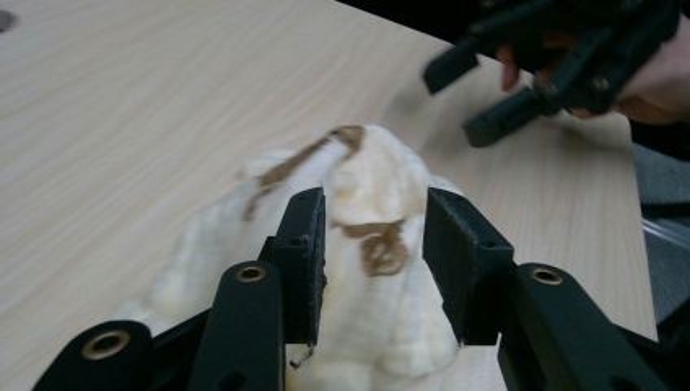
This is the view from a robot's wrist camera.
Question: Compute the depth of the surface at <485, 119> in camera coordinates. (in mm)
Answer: Around 238 mm.

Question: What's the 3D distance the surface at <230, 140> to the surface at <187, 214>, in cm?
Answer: Looks like 6 cm.

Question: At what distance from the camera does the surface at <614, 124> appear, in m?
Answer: The camera is 0.32 m from the surface at <614, 124>.

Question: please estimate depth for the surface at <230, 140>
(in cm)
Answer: Somewhere near 24 cm.

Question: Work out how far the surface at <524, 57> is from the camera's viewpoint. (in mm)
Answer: About 254 mm from the camera.

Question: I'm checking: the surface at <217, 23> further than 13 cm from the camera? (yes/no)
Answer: Yes

